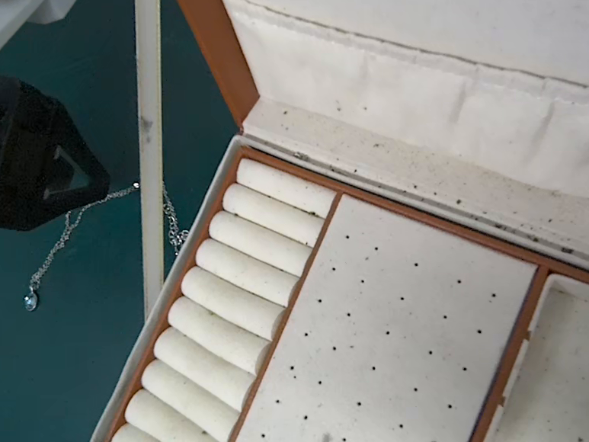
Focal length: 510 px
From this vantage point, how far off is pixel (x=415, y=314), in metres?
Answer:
Pixel (x=415, y=314) sits about 0.207 m away.
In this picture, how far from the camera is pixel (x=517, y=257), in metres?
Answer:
That's 0.199 m.
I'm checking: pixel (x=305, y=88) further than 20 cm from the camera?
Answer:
Yes
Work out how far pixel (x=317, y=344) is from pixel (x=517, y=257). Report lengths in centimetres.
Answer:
About 8.9 cm.
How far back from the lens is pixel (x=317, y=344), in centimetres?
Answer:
I'd say 21.8 cm.
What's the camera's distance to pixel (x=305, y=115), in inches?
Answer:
Roughly 10.3 in.
